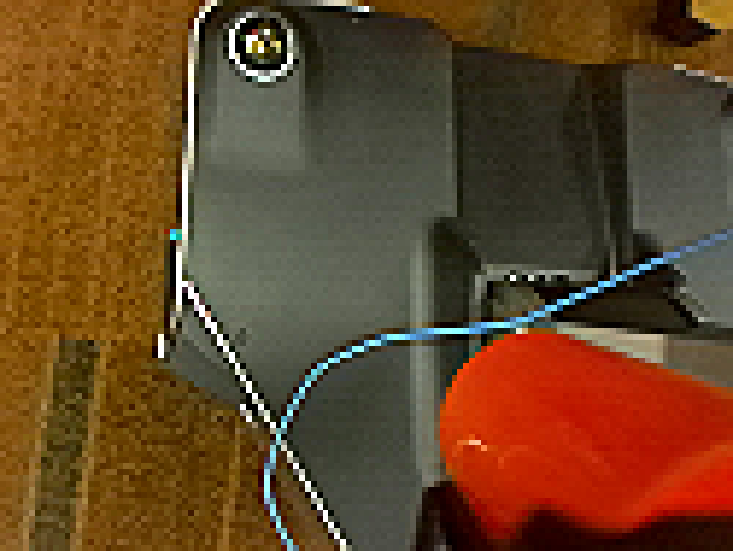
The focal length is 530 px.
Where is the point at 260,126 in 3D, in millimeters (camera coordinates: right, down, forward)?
(-84, -119, 424)

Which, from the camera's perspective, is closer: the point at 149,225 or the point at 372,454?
the point at 372,454

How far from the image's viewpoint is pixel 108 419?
0.657 meters

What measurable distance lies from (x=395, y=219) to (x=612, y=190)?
24.5 cm

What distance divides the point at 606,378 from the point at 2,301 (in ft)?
2.267

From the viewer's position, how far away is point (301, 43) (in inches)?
17.11

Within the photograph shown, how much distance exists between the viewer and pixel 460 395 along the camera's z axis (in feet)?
0.529

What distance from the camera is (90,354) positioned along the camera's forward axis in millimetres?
650

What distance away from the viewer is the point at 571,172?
0.540 meters

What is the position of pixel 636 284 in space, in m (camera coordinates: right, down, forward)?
(0.245, 0.008, 0.481)

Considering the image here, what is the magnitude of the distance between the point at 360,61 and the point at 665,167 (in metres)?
0.328

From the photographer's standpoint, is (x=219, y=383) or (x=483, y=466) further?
(x=219, y=383)

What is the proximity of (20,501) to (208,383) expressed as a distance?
38.3 cm

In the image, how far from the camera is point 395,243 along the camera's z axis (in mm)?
437

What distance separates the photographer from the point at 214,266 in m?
0.404

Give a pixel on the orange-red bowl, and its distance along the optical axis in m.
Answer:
(612,442), 0.108 m

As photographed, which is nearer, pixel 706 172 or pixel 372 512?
pixel 372 512

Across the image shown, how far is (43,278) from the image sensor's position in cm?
63.6
